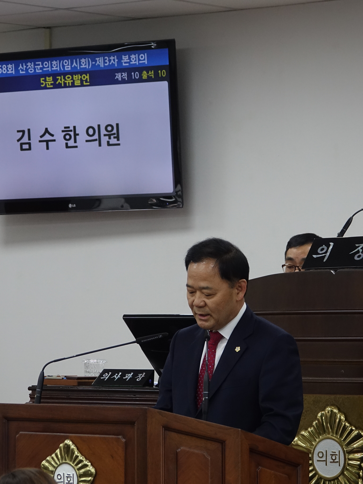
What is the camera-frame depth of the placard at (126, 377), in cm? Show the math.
Edge pixels: (95, 378), (153, 379)
Actual size across the line of sight ≈ 19.2 cm
Size in the image = sqrt((153 - 95)^2 + (379 - 378)^2) = 58 px
Focal length ≈ 2470 px
Depth = focal length * actual size / size in the image = 2470 * 19.2 / 58 = 817.7 cm
